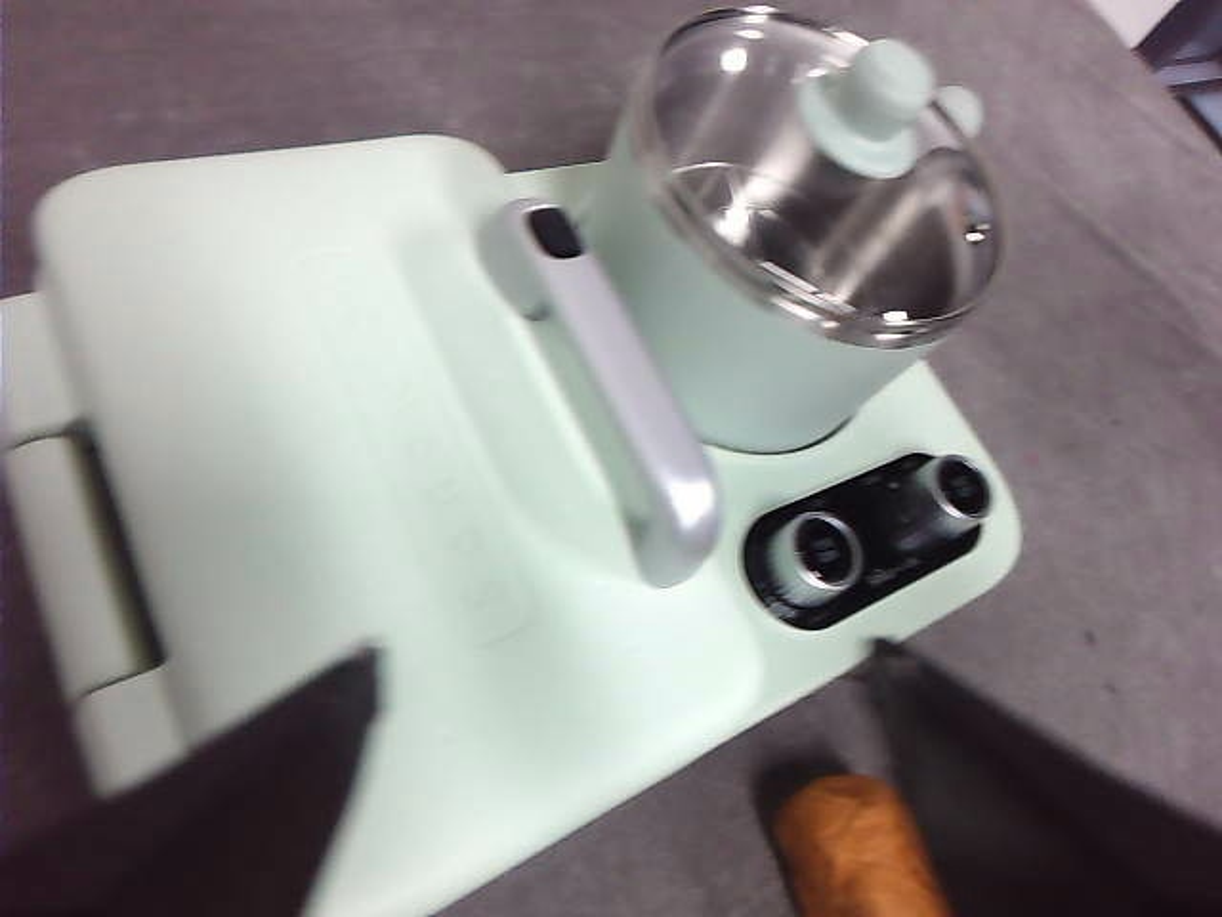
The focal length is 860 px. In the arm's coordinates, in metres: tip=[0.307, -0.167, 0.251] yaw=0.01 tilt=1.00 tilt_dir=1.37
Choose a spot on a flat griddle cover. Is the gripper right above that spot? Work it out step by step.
Flat griddle cover: at (289, 423)
Spot straight below the gripper: (472, 854)
Gap right in the image ~ -0.070 m
Gap up in the image ~ 0.117 m
Image right, in the arm's axes = (cos(yaw), sin(yaw)) = (cos(0.01), sin(0.01)) = (1.000, 0.010)
Image up, in the arm's axes = (-sin(yaw), cos(yaw)) = (-0.010, 1.000)
Move = gap right * image right + gap up * image up = -0.070 * (1.000, 0.010) + 0.117 * (-0.010, 1.000) = (-0.071, 0.116) m
Goal = tip + move = (0.307, -0.167) + (-0.071, 0.116) = (0.236, -0.051) m
Length of the move = sqrt((-0.071)**2 + 0.116**2) = 0.136 m
Lined up (within 0.02 m)? 0.136 >= 0.02, so no
